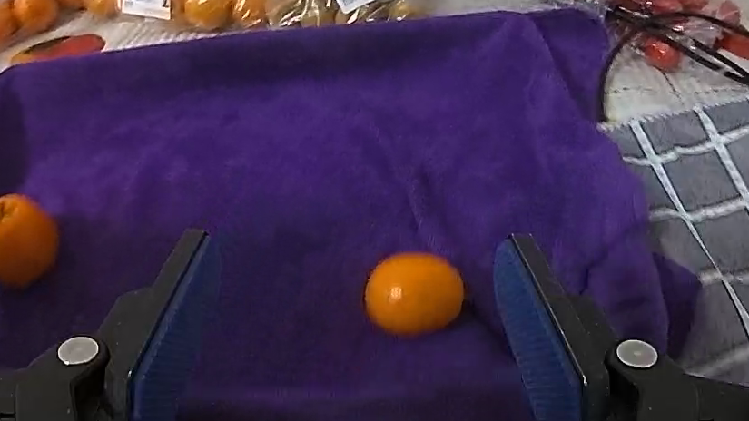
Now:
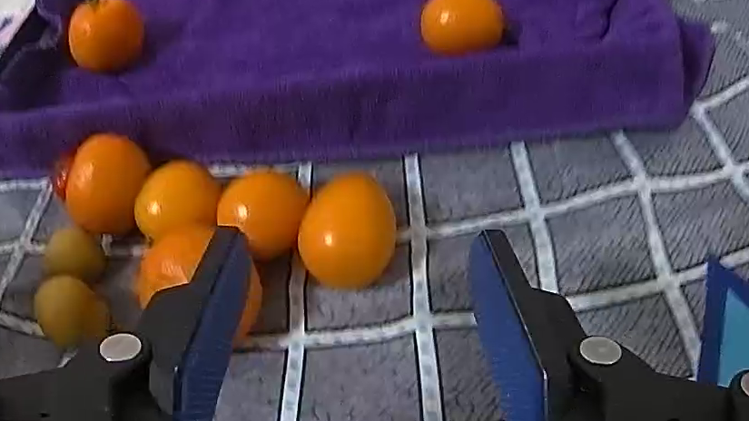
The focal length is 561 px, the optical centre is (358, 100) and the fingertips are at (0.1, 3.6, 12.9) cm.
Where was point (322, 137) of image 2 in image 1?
out of view
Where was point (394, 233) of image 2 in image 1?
out of view
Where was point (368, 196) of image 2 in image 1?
out of view
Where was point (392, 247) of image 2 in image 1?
out of view
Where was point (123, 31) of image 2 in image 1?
[32, 244]
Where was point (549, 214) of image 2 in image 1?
out of view
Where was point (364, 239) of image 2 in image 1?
out of view
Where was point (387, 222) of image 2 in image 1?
out of view
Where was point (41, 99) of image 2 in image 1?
out of view
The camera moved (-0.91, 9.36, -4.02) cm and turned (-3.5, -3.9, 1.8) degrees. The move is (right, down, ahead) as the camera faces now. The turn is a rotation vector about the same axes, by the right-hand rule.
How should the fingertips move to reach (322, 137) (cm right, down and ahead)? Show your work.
Same point in image 1: out of view, so can't triangulate
Depth by eye ≈ 21.4 cm
Right of the camera = (x − centre x) × depth / focal length = (322 − 358) × 21.4 / 561 = -1.4 cm
Down from the camera = (y − centre y) × depth / focal length = (137 − 100) × 21.4 / 561 = 1.4 cm
From the fingertips = (right, down, depth) − fingertips = (-1.4, 1.4, 21.4) − (0.1, 3.6, 12.9) = (-1.5, -2.2, 8.5) cm
Would the fingertips close on that exact spot? no
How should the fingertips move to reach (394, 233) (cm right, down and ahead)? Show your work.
Same point in image 1: out of view, so can't triangulate
Depth by eye ≈ 18.0 cm
Right of the camera = (x − centre x) × depth / focal length = (394 − 358) × 18.0 / 561 = 1.2 cm
Down from the camera = (y − centre y) × depth / focal length = (233 − 100) × 18.0 / 561 = 4.3 cm
From the fingertips = (right, down, depth) − fingertips = (1.2, 4.3, 18.0) − (0.1, 3.6, 12.9) = (1.1, 0.7, 5.1) cm
Would the fingertips close on that exact spot? no
